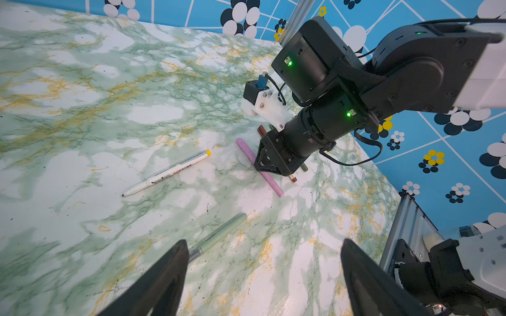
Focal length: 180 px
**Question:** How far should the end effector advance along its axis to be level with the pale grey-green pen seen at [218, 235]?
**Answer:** Close to 106 millimetres.

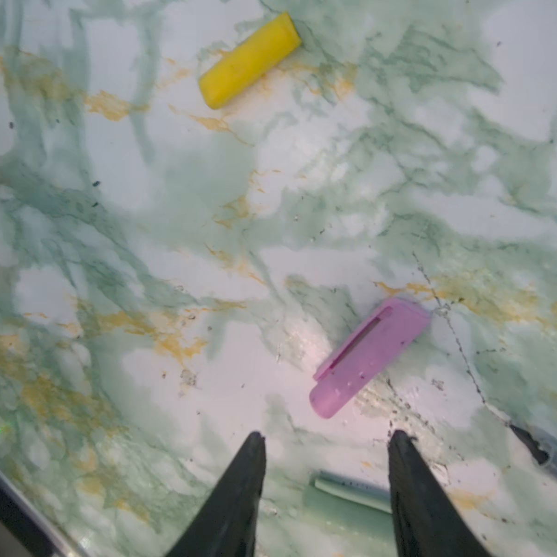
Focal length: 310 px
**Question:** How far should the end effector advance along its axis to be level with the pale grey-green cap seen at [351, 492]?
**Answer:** Close to 20 millimetres.

